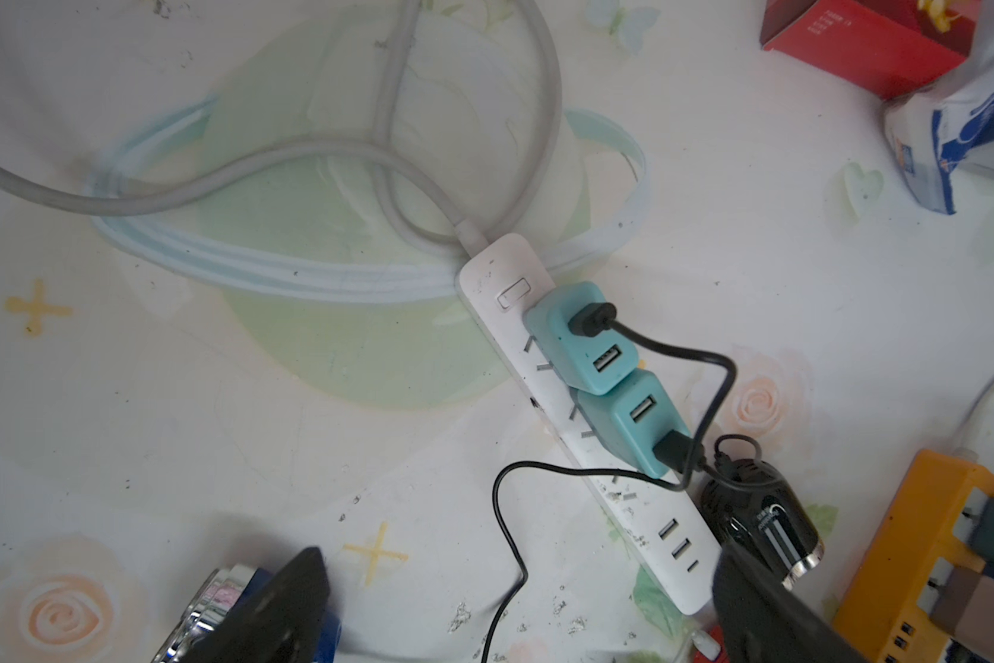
Input: Suppose the picture is mirrored left-to-right. Is the white power strip at pixel (503, 278) then to the left or right of the orange power strip at pixel (883, 622)?
Output: Right.
Input: Would the white power strip at pixel (503, 278) have to move rightward in the image to sit directly above or below the orange power strip at pixel (883, 622)?
Output: Yes.
Input: If a level laser beam moves downward across the image from its top, which of the orange power strip at pixel (883, 622) or the white power strip at pixel (503, 278) does it cross first?
Output: The white power strip.
